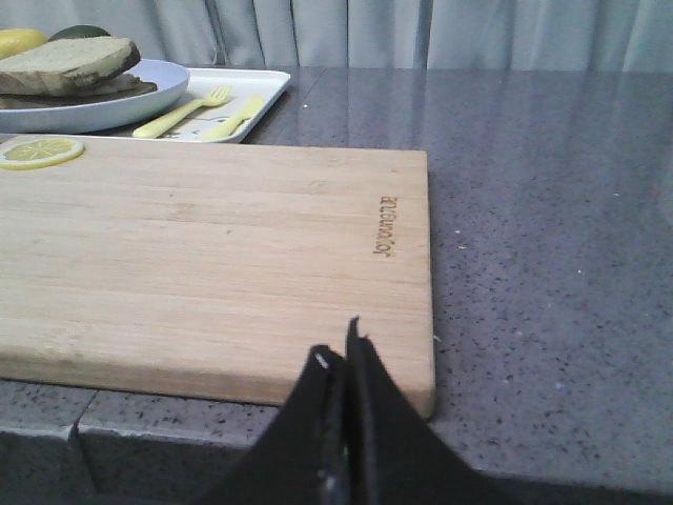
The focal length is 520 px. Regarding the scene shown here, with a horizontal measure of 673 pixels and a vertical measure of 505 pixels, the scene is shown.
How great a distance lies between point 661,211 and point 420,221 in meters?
0.17

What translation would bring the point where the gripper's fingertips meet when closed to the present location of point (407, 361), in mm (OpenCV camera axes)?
(25, 14, 78)

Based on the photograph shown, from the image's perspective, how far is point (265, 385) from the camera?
192mm

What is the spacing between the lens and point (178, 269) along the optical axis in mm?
250

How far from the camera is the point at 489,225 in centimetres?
32.2

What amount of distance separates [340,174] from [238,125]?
18.1 centimetres

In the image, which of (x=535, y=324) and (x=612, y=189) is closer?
(x=535, y=324)

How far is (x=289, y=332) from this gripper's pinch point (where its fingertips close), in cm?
9.5

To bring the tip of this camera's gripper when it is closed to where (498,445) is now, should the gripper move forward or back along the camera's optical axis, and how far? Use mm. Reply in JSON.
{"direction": "forward", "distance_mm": 65}

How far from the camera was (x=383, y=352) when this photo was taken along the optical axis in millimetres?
199

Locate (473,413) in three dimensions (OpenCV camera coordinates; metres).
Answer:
(0.052, 0.064, 0.193)

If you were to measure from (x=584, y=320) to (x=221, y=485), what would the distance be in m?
0.22

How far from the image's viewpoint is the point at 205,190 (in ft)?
1.08

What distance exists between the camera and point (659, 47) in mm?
671

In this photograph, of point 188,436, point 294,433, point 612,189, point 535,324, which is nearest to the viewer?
point 294,433

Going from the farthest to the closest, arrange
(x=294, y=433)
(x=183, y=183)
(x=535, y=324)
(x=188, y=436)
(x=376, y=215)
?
(x=183, y=183) → (x=376, y=215) → (x=535, y=324) → (x=188, y=436) → (x=294, y=433)

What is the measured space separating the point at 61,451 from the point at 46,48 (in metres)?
0.45

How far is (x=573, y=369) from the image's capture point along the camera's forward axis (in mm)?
213

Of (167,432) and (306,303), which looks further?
(306,303)

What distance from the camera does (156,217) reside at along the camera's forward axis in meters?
0.30

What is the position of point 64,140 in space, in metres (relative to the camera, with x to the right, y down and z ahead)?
(-0.208, -0.077, 0.405)

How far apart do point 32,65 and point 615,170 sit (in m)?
0.49

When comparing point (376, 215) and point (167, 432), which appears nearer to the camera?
point (167, 432)

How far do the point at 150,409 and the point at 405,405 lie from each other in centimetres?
14.2

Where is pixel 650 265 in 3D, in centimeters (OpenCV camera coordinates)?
(17.1, 1.4, 28.1)

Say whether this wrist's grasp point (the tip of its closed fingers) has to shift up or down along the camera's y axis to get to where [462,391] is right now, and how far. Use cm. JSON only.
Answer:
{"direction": "down", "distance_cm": 2.7}

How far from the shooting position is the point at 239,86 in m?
0.62
